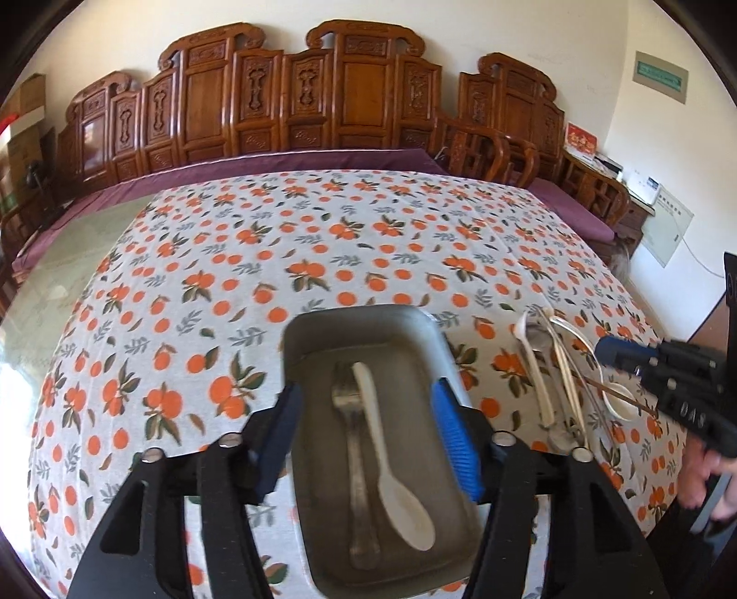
If you measured straight from the orange-patterned tablecloth at (194, 295) to the grey tray at (295, 337) with a ruler, what would you get?
=> They're about 17.0 centimeters apart.
Could you estimate how far the orange-patterned tablecloth at (194, 295) is from the camera?
=> 29.2 centimeters, roughly.
Is the metal fork at (353, 443) further away from the camera than the white plastic spoon at (407, 513)?
=> yes
How long would a straight line from the metal fork at (353, 443) to the white ladle-style spoon at (535, 369) be?
=> About 19.9 centimeters apart.
distance camera the white ladle-style spoon at (535, 369)
=> 25.8 centimeters.
How much distance separates the camera from the unsorted utensils at (560, 369)?
=> Roughly 26.6 centimeters from the viewpoint.
The grey tray at (295, 337) — depth?
=> Looks like 22.2 centimeters.
Checking: how far is the surface at (212, 233) from my camera right now?
=> Depth: 38.0 centimeters.
